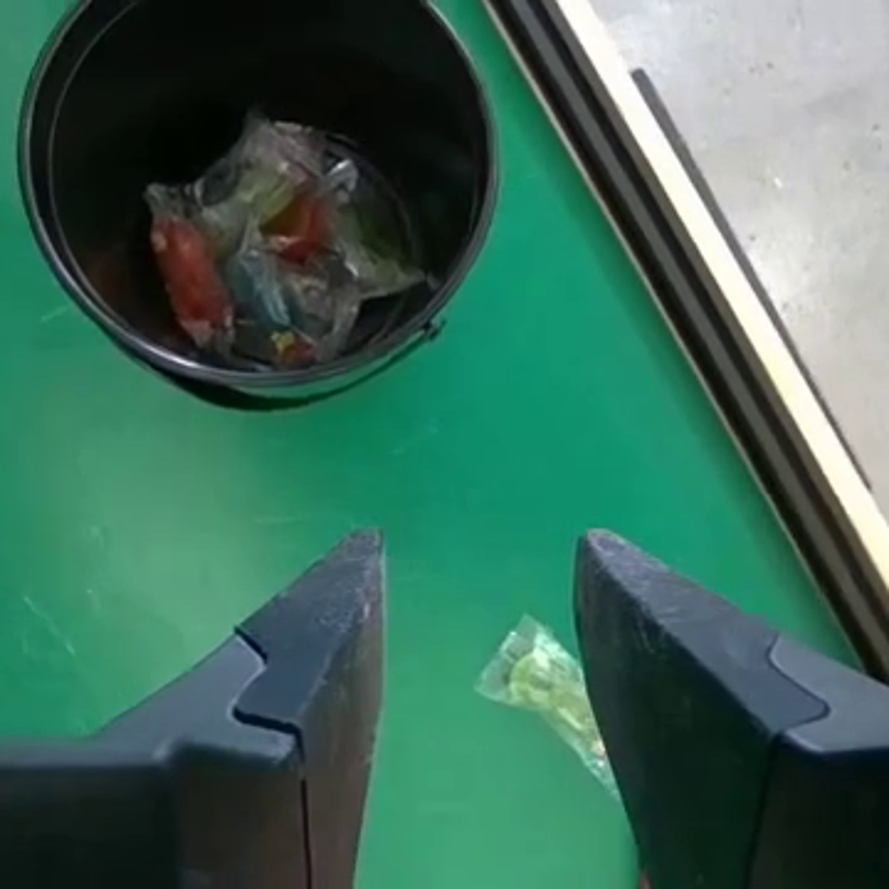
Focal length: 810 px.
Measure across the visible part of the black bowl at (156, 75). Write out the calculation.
Actual span ~ 14.3 cm
Edge pixels: (25, 197), (495, 197)
Span in the image = 495 - 25 = 470 px
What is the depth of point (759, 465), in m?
0.368
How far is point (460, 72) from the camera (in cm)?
25.9
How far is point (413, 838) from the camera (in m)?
0.348
